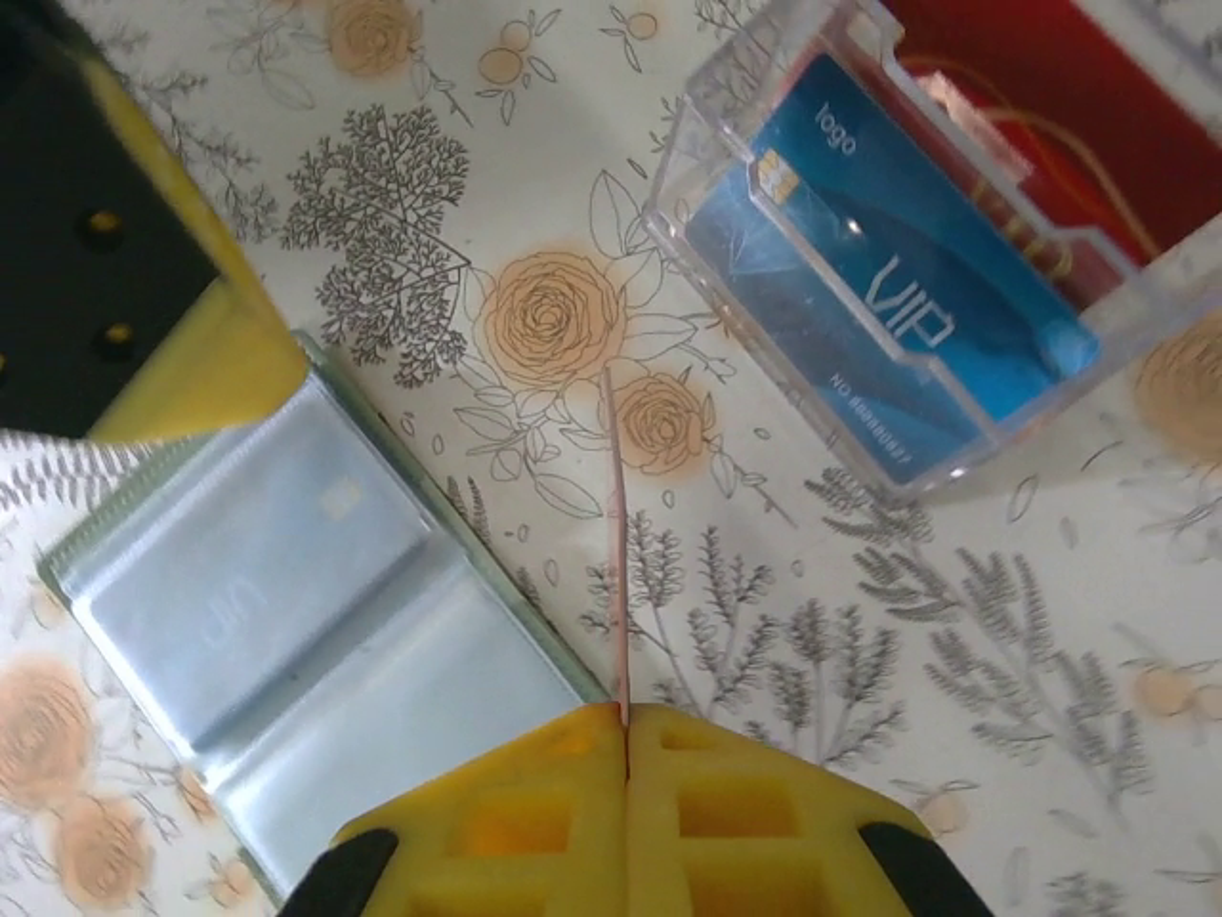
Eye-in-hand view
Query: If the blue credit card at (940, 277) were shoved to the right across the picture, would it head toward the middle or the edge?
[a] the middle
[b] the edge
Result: b
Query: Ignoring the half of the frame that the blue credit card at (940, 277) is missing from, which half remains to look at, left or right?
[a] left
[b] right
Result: b
